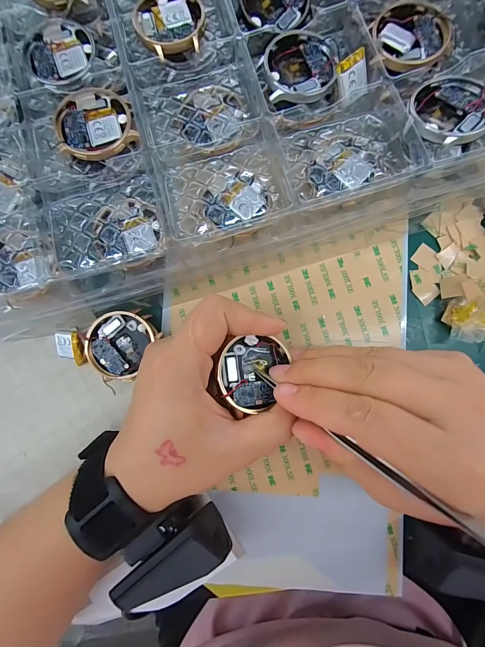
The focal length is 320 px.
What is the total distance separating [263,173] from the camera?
0.19m

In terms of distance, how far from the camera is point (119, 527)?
16.1 centimetres

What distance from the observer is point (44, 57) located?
0.20 metres

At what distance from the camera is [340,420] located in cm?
13.7

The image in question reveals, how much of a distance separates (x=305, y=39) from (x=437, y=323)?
0.656 feet

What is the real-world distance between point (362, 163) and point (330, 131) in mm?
31

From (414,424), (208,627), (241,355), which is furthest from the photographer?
(208,627)

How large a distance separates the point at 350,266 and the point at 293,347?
7.0cm

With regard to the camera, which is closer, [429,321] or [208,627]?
[429,321]

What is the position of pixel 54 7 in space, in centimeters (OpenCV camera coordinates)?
(-12.0, -20.1, 20.1)

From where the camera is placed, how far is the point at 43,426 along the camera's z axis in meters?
0.22

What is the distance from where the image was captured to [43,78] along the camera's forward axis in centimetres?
19.7

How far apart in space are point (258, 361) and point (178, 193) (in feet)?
0.35

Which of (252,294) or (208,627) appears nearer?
(252,294)

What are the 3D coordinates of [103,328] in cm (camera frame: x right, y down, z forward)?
(-9.2, 0.3, 20.9)

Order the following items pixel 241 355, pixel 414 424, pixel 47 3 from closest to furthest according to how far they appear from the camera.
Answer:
pixel 414 424, pixel 241 355, pixel 47 3

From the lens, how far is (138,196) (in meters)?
0.19

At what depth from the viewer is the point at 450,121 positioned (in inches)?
7.08

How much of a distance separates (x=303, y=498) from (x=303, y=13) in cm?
31.2

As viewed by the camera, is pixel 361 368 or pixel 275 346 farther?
pixel 275 346

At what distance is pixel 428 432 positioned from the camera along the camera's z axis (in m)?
0.13

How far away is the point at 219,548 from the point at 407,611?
0.807 feet

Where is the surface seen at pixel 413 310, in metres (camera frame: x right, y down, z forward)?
(0.119, -0.009, 0.220)
